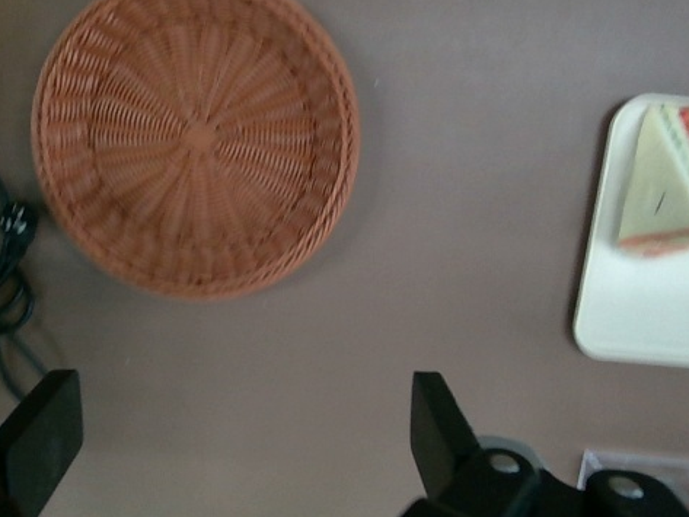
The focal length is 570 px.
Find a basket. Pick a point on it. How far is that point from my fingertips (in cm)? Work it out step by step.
Where the fingertips would meet: at (250, 380), depth ≈ 16.3 cm
Basket: at (195, 118), depth ≈ 53.8 cm
Forward = object depth − fingertip depth = 53.8 − 16.3 = 37.5 cm
Right of the fingertips ≈ -8.0 cm
Down from the fingertips ≈ -13.0 cm
Total distance = √(forward² + right² + down²) = √(37.5² + (-8.0)² + (-13.0)²) = 40.5 cm
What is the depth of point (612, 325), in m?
0.577
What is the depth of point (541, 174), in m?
0.556
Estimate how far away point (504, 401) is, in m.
0.594
